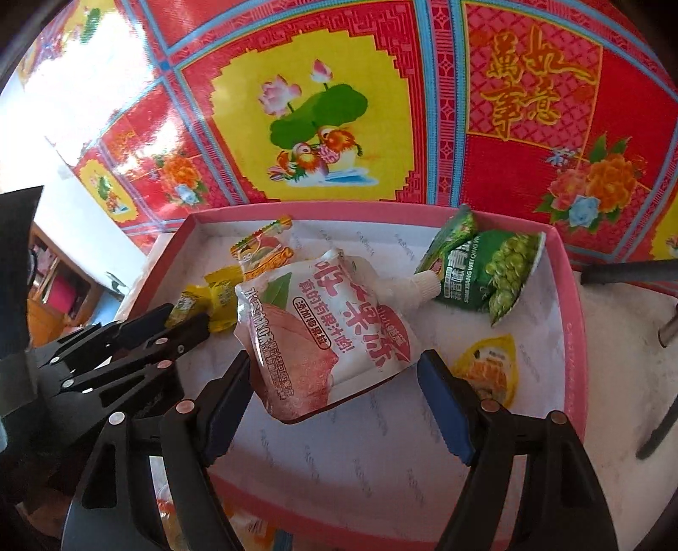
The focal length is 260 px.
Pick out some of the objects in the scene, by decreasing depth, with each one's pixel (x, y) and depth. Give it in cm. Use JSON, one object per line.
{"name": "yellow snack packet", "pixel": [268, 249], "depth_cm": 16.3}
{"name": "yellow snack packet", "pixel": [222, 282], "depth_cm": 15.8}
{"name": "green snack packet", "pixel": [460, 228], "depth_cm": 12.7}
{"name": "green snack packet", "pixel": [490, 271], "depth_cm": 11.5}
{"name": "pink cardboard box", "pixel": [375, 470], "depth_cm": 10.1}
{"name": "yellow snack packet", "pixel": [490, 366], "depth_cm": 9.9}

